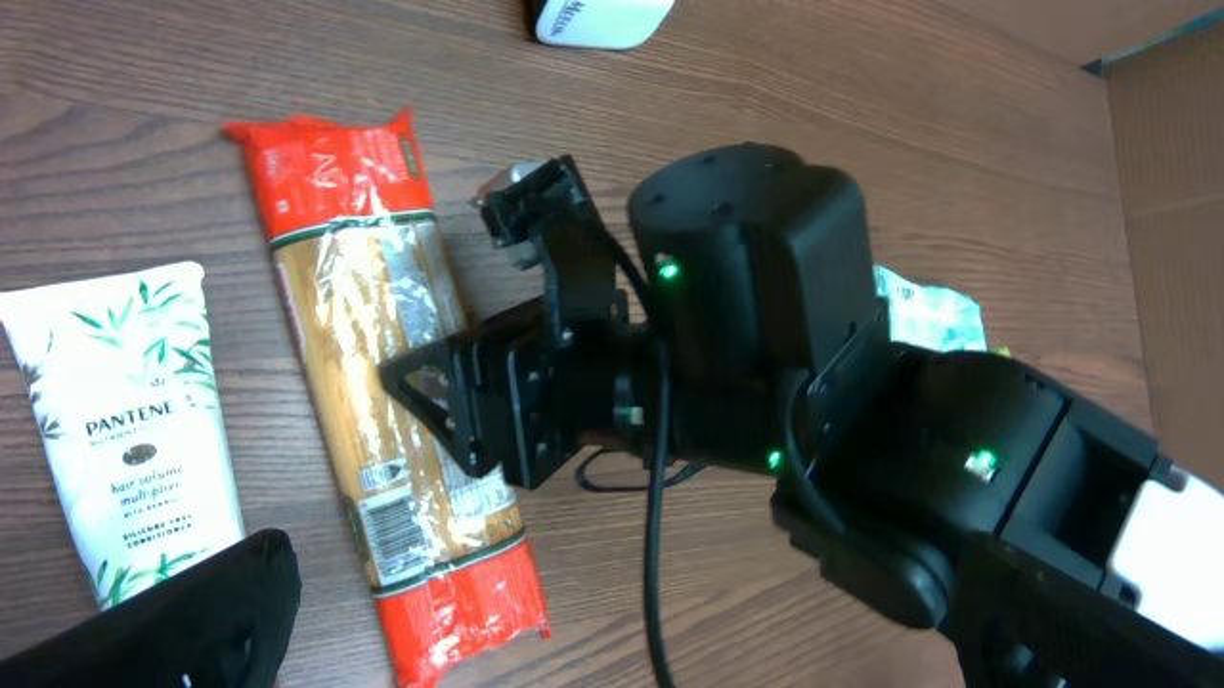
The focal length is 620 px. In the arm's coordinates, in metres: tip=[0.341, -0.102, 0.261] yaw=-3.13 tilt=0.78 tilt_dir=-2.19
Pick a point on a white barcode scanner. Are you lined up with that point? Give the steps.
White barcode scanner: at (601, 27)
Where the gripper would land, going straight down: (362, 475)
Offset right in the picture ≈ 0.126 m
Offset up in the picture ≈ 0.285 m
Picture right, in the arm's axes = (cos(yaw), sin(yaw)) = (cos(-3.13), sin(-3.13)) = (-1.000, -0.012)
Picture up, in the arm's axes = (-sin(yaw), cos(yaw)) = (0.012, -1.000)
Move = offset right · picture right + offset up · picture up = 0.126 · (-1.000, -0.012) + 0.285 · (0.012, -1.000) = (-0.123, -0.287) m
Goal = tip + move = (0.341, -0.102) + (-0.123, -0.287) = (0.218, -0.389) m
Length of the move = √((-0.123)² + (-0.287)²) = 0.312 m
Lined up (within 0.02 m)? 0.312 ≥ 0.02, so no
